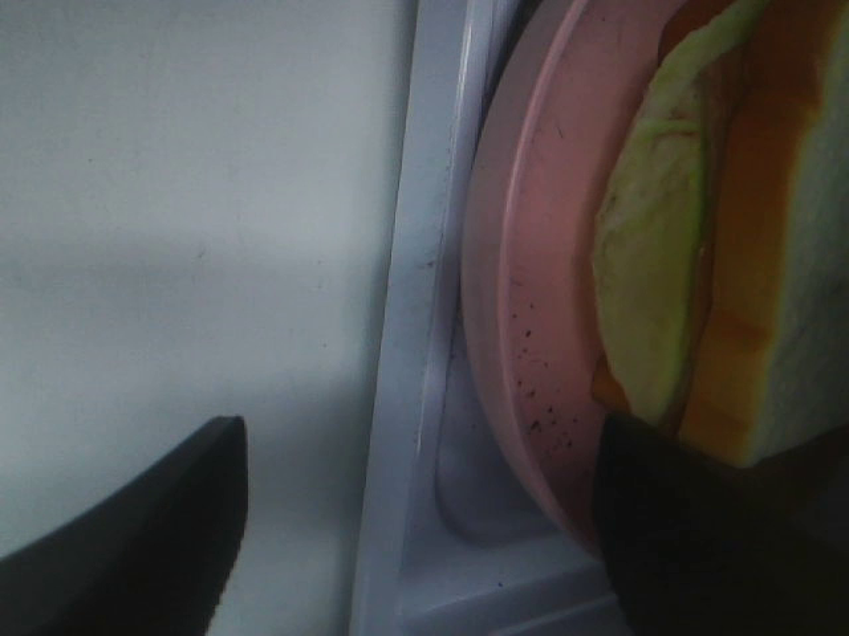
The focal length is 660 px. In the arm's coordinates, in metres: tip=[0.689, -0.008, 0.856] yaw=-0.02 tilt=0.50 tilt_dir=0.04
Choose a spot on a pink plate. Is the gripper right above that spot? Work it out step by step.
Pink plate: pixel (581, 65)
Going straight down, the gripper lands at: (254, 292)
Error right in the picture ≈ 0.080 m
Error up in the picture ≈ 0.069 m
Picture right, in the arm's axes = (cos(yaw), sin(yaw)) = (cos(-0.02), sin(-0.02)) = (1.000, -0.020)
Picture up, in the arm's axes = (-sin(yaw), cos(yaw)) = (0.020, 1.000)
Move = error right * picture right + error up * picture up = 0.080 * (1.000, -0.020) + 0.069 * (0.020, 1.000) = (0.081, 0.067) m
Goal = tip + move = (0.689, -0.008) + (0.081, 0.067) = (0.770, 0.059) m
Length of the move = sqrt(0.081^2 + 0.067^2) = 0.105 m
Lined up (within 0.02 m)? 0.105 >= 0.02, so no
